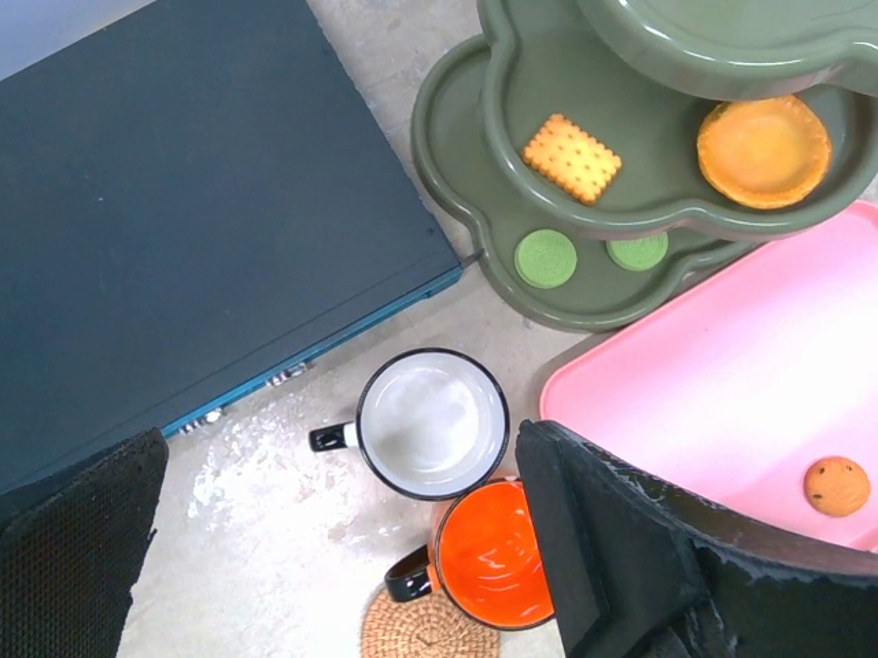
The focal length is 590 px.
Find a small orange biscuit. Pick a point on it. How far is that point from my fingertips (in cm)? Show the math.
Where the fingertips would meet: pixel (350, 434), depth ~ 14.8 cm
Small orange biscuit: pixel (564, 154), depth ~ 31.2 cm
Forward = object depth - fingertip depth = 31.2 - 14.8 = 16.4 cm
Right of the fingertips ~ 10.5 cm
Down from the fingertips ~ -12.1 cm
Total distance = sqrt(forward**2 + right**2 + down**2) = sqrt(16.4**2 + 10.5**2 + (-12.1)**2) = 22.9 cm
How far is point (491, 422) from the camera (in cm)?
34.2
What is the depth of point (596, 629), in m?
0.102
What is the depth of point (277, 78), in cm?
42.4
